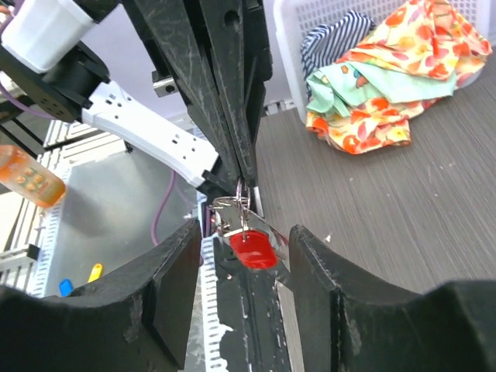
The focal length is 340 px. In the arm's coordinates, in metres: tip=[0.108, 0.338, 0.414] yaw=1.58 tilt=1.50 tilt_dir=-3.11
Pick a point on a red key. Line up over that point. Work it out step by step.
Red key: pixel (255, 252)
Where the gripper would land: (322, 364)
Offset right in the image ≈ -0.006 m
Offset up in the image ≈ 0.011 m
Image right, in the arm's axes = (cos(yaw), sin(yaw)) = (cos(1.58), sin(1.58)) = (-0.009, 1.000)
Image up, in the arm's axes = (-sin(yaw), cos(yaw)) = (-1.000, -0.009)
Move = offset right × image right + offset up × image up = -0.006 × (-0.009, 1.000) + 0.011 × (-1.000, -0.009) = (-0.011, -0.006) m
Goal = tip + move = (0.108, 0.338) + (-0.011, -0.006) = (0.097, 0.332) m
Distance to move = √((-0.011)² + (-0.006)²) = 0.013 m
Lined up before the move (within 0.02 m)? 0.013 < 0.02, so yes
